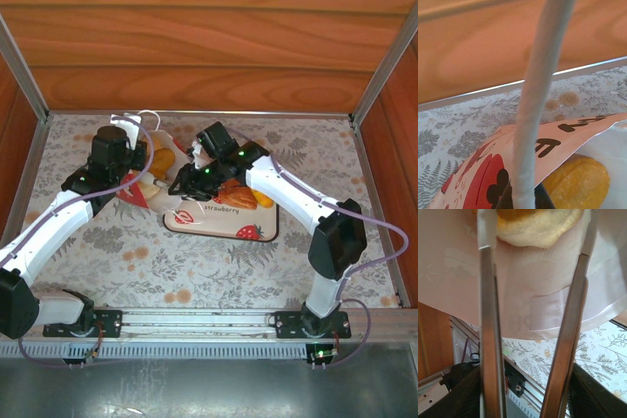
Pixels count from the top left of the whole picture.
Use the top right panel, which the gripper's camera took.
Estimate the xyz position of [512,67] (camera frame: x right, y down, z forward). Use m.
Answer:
(-0.023, -0.083, 0.536)

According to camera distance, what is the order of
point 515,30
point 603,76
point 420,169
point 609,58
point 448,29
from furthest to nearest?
point 609,58
point 603,76
point 515,30
point 448,29
point 420,169

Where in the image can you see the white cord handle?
[538, 84]

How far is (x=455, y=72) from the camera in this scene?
0.512m

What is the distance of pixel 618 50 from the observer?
563mm

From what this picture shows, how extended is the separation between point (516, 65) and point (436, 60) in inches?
6.80

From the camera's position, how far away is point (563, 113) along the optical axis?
18.16 inches

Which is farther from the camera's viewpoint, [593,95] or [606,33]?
[606,33]

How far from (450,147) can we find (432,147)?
36mm

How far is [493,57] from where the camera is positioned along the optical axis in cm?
50.6

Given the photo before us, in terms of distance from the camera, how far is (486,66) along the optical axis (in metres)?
0.518

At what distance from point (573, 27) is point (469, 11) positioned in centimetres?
21.7

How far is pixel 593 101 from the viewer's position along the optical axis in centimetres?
47.3

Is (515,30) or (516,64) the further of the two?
(516,64)

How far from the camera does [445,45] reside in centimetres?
46.2

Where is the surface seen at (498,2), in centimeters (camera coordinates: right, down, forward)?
(-4.4, -18.6, 42.5)

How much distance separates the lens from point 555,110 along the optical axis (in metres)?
0.471

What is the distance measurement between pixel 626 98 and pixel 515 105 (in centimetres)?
22.3
